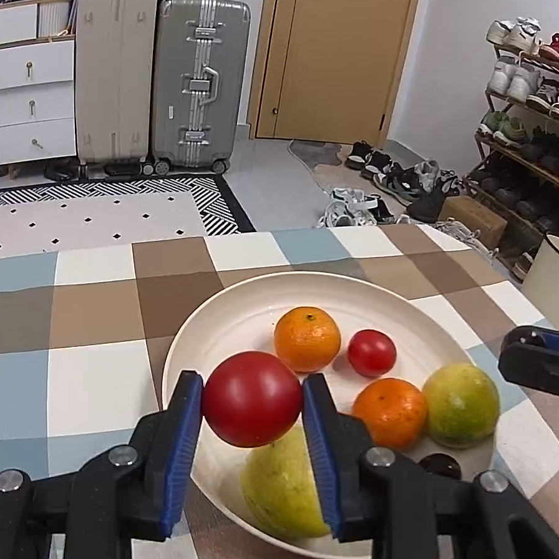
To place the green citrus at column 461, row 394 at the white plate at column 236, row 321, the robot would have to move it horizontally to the left in the image.
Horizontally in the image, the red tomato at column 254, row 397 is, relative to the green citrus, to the left.
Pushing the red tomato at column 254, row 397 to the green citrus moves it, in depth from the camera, farther
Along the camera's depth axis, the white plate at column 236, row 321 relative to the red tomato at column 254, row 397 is farther.
